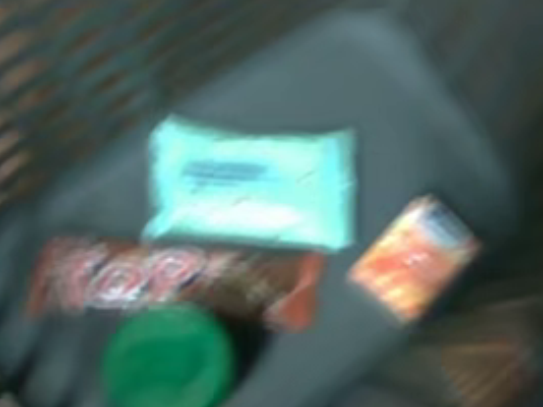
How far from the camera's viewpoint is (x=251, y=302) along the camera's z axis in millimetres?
454

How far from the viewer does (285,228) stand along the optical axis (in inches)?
18.36

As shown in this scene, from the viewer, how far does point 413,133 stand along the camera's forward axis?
0.488 m

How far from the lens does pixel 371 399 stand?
0.375 m

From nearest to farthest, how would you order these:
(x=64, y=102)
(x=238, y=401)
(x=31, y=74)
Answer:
(x=31, y=74), (x=64, y=102), (x=238, y=401)

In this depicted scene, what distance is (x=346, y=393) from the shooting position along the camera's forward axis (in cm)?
42.0

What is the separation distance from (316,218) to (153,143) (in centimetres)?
12.3

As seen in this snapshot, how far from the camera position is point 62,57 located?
377 millimetres

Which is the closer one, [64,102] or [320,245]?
[64,102]

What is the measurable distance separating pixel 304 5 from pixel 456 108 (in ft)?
0.431

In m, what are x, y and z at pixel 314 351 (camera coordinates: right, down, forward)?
(0.030, 0.100, 0.446)

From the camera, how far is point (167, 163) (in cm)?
48.2

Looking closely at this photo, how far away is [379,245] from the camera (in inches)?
17.48

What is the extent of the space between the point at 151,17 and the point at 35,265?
0.605 feet

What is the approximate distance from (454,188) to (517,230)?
56 mm

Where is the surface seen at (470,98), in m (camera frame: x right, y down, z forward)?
(0.143, -0.076, 0.462)

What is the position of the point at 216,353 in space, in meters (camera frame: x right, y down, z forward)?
(-0.028, 0.082, 0.372)

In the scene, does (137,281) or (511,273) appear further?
(137,281)

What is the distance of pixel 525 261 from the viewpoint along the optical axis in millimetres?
410

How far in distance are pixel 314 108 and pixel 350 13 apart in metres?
0.077

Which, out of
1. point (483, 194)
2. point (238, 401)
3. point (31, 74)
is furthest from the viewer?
point (483, 194)

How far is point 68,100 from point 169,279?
128mm

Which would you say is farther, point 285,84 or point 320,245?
point 285,84
